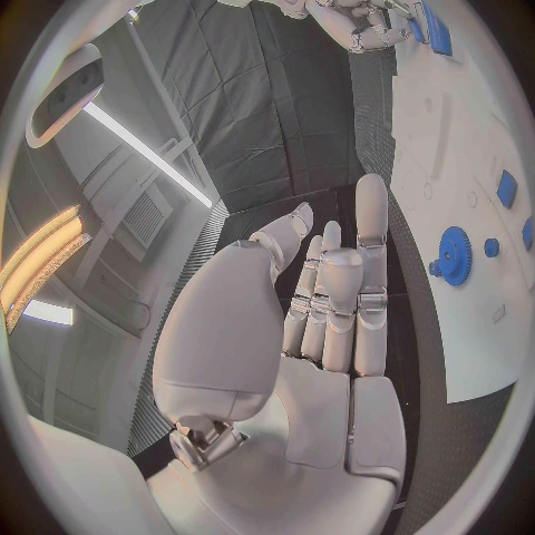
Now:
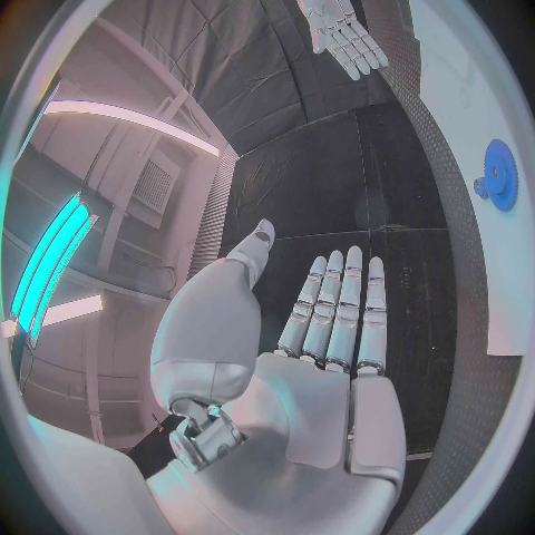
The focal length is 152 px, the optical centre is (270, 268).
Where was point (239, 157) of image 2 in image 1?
[229, 214]
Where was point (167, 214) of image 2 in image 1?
[152, 250]
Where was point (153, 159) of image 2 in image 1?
[148, 193]
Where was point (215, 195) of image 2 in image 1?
[201, 246]
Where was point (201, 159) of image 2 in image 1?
[193, 207]
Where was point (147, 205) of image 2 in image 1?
[134, 235]
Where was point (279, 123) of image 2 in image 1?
[268, 191]
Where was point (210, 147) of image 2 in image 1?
[203, 198]
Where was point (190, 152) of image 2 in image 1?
[183, 196]
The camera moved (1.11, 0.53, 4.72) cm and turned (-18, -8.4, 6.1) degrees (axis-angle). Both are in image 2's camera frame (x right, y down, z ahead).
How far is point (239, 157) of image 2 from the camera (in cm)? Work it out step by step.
Match in image 1: (229, 214)
Lens distortion: too large to triangulate
Depth by eye ≈ 136.3 cm
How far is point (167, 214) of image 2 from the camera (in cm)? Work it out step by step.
Match in image 1: (152, 250)
Lens distortion: too large to triangulate
Depth by eye ≈ 167.1 cm
